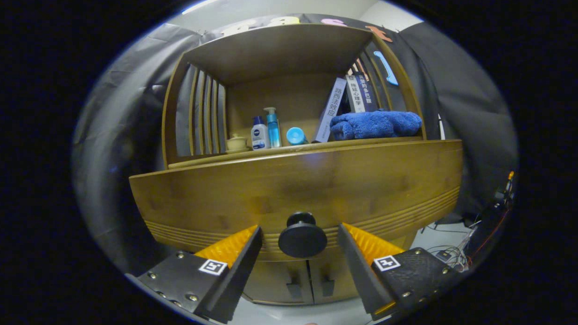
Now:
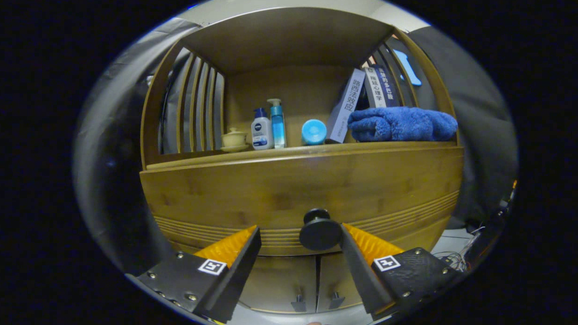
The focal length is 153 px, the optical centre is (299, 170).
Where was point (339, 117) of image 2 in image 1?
[323, 122]
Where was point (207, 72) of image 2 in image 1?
[210, 83]
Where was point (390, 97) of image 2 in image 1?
[368, 101]
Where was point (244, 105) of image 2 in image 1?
[244, 113]
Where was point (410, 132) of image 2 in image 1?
[368, 131]
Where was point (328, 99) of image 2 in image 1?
[317, 106]
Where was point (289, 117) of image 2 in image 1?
[283, 123]
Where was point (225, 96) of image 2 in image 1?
[226, 105]
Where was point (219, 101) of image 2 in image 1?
[221, 110]
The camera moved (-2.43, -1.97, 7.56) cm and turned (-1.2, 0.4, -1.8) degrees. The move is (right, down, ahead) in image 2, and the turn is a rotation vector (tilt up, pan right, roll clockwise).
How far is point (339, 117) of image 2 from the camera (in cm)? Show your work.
Same point in image 1: (323, 122)
Lens distortion: too large to triangulate
Estimated depth ≈ 32.9 cm
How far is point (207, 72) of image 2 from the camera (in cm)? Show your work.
Same point in image 1: (210, 83)
Lens distortion: too large to triangulate
Estimated depth ≈ 30.5 cm
